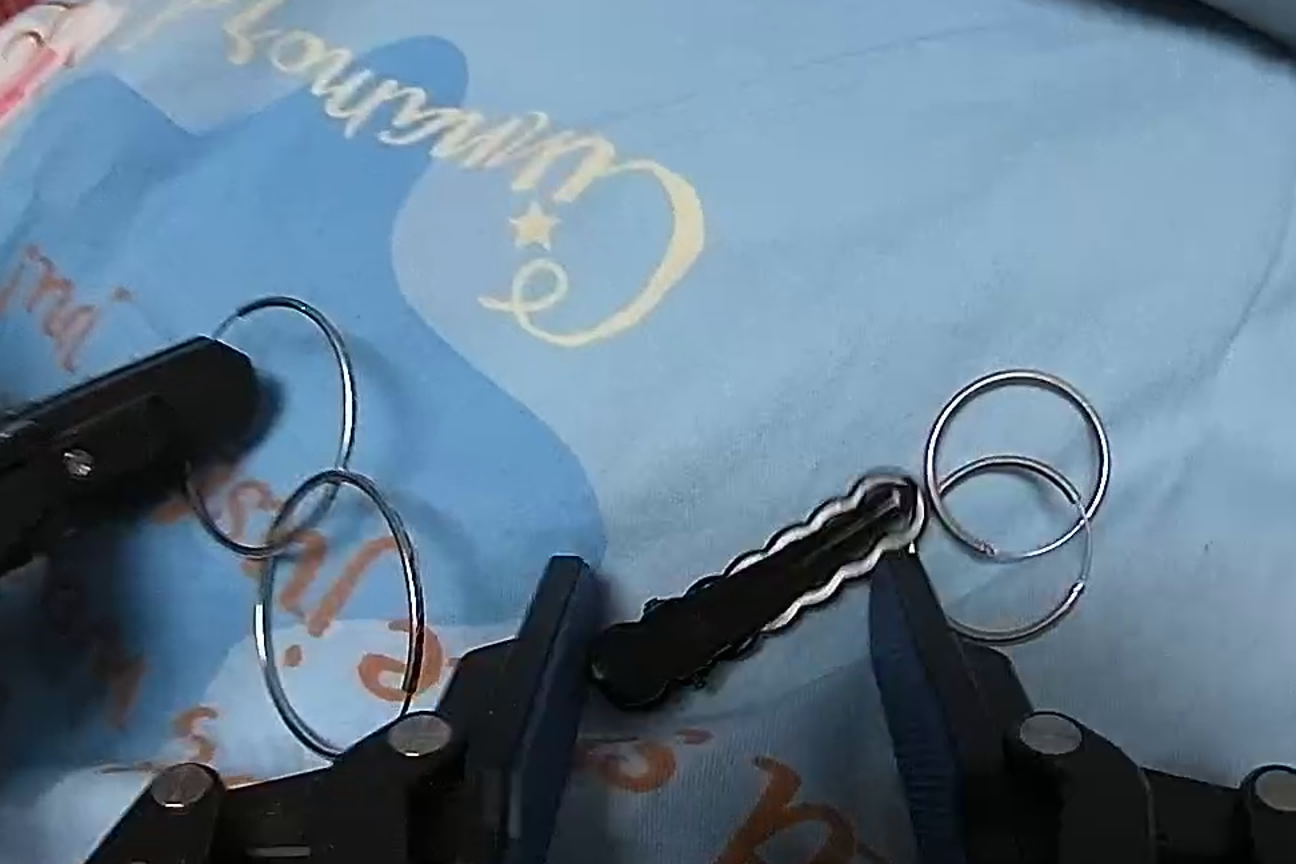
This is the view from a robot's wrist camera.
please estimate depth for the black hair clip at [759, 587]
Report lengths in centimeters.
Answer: 10.7 cm
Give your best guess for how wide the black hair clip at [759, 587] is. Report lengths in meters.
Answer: 0.012 m
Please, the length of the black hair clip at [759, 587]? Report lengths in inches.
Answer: 2.0 in
